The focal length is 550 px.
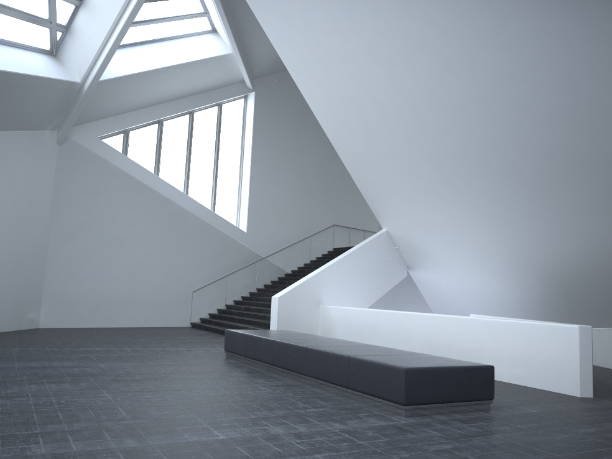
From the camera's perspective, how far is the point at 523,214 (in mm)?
12031

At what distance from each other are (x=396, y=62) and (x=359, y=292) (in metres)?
8.17

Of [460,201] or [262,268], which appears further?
[262,268]

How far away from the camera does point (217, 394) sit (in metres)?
7.27

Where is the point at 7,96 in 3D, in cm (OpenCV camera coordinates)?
(-711, -316, 1309)

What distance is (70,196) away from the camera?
56.2 feet

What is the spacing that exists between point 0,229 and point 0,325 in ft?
8.26

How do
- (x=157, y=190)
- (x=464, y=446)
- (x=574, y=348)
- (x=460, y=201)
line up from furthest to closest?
(x=157, y=190)
(x=460, y=201)
(x=574, y=348)
(x=464, y=446)

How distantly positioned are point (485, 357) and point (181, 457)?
23.6ft

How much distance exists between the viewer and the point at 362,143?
599 inches

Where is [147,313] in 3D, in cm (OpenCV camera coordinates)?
(-540, 285, 1881)

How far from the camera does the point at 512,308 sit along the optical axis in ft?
53.5

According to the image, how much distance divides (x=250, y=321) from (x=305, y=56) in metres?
8.10

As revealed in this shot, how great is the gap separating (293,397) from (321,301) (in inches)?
332

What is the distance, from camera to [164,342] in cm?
1385

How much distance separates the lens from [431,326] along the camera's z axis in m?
11.5

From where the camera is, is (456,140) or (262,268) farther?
(262,268)

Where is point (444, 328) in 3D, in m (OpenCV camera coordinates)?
(2.81, 2.00, 11.22)

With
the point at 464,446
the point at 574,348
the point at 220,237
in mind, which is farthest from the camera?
the point at 220,237

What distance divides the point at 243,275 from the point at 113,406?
15583 millimetres

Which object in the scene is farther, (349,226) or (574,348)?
(349,226)

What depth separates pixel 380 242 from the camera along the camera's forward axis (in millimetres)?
18577

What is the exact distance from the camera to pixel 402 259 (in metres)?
19.9
